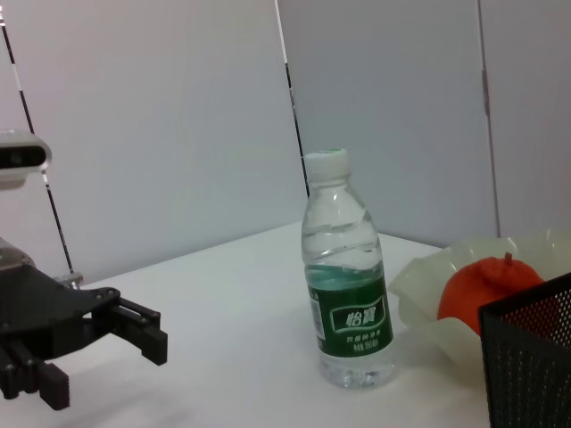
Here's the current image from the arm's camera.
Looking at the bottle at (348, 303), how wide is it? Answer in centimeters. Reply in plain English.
It measures about 5.8cm.
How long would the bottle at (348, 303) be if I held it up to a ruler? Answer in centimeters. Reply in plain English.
around 17.6cm
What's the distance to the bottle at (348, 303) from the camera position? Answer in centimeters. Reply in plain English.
The camera is 38.6cm from the bottle at (348, 303).
